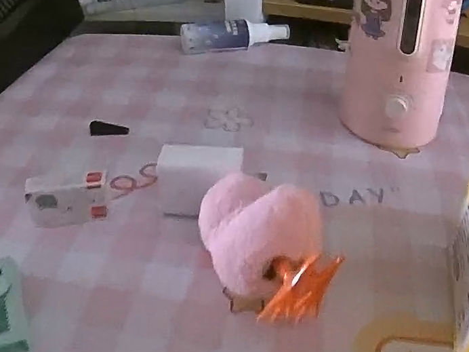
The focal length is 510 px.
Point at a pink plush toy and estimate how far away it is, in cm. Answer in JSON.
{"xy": [258, 232], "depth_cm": 24.5}
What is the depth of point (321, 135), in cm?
39.0
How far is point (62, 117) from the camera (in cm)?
43.1
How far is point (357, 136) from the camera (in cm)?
38.9
